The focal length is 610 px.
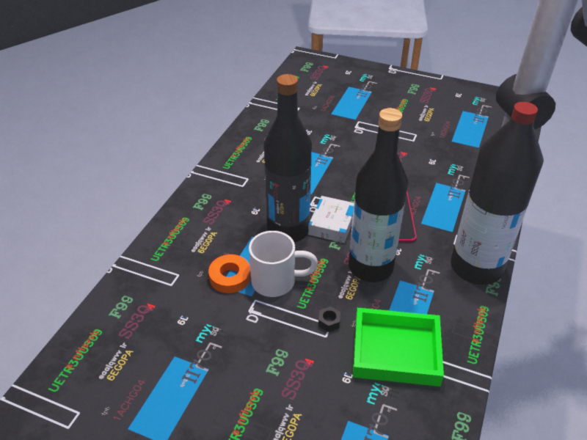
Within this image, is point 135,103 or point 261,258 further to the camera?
point 135,103

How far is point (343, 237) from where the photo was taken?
3.456 feet

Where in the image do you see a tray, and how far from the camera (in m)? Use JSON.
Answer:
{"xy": [398, 347], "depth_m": 0.902}

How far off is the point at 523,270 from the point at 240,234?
4.075ft

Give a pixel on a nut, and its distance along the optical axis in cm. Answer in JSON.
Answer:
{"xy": [329, 314], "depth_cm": 94.1}

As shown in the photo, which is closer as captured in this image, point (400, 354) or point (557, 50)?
point (400, 354)

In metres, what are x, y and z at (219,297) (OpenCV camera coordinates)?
(-0.118, 0.124, 0.974)

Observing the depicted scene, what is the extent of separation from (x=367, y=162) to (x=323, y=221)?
214mm

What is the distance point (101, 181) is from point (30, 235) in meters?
0.340

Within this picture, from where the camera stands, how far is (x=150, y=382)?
863mm

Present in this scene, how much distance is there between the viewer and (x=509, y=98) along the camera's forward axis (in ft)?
3.409

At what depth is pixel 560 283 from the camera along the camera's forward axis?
1.939m

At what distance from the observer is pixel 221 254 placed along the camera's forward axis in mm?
1043

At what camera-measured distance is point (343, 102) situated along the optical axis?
1385 millimetres

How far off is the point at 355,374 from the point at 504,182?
34.0cm

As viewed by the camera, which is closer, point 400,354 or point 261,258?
point 400,354

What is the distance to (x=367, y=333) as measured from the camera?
3.020 feet

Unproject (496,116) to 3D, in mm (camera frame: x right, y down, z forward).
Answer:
(448, -229, 1345)

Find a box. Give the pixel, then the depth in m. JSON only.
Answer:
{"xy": [332, 219], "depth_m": 1.066}

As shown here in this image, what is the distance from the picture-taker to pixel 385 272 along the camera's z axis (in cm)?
98.8
